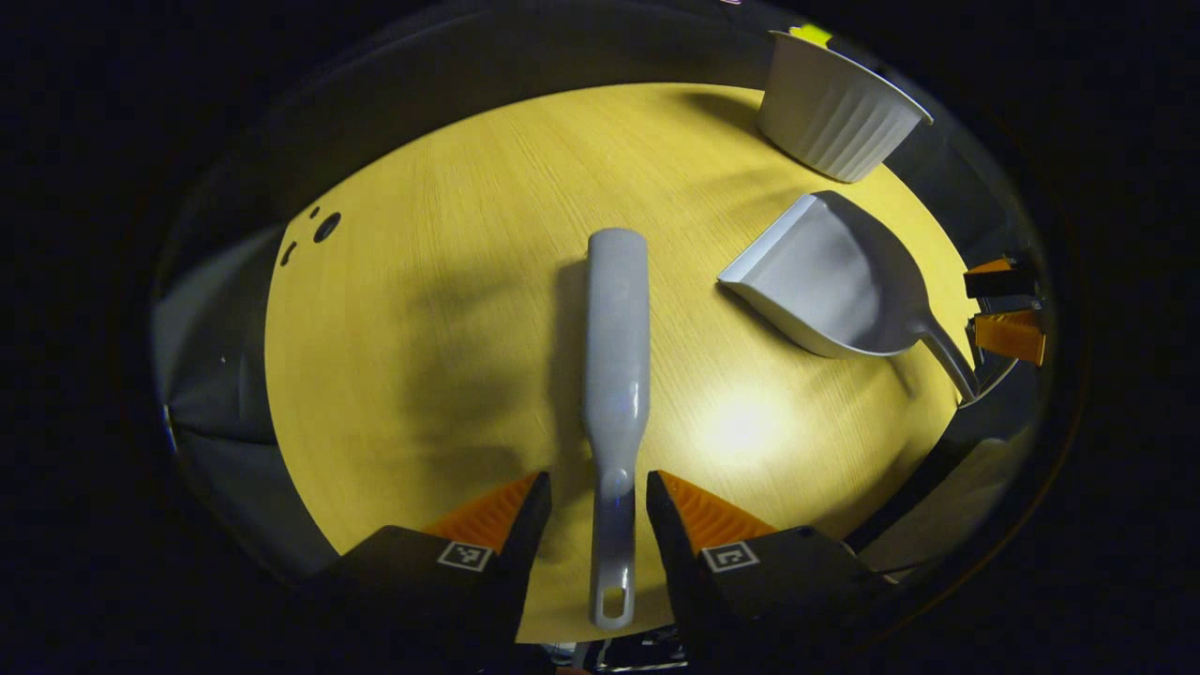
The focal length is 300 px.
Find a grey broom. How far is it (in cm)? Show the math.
Location: (614, 375)
Edges: (586, 429), (644, 430)
Span in pixels = √((644 − 586)² + (430 − 429)²) = 58 px
Physical span ≈ 2.5 cm
Distance = focal length × physical span ÷ span in pixels = 300 × 2.5 ÷ 58 = 12.9 cm
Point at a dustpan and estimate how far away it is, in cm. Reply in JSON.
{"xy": [825, 281], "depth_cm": 20.4}
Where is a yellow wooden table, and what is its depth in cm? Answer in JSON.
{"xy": [450, 309], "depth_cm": 19.1}
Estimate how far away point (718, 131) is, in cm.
24.9
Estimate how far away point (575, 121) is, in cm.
24.5
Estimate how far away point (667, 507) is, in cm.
10.3
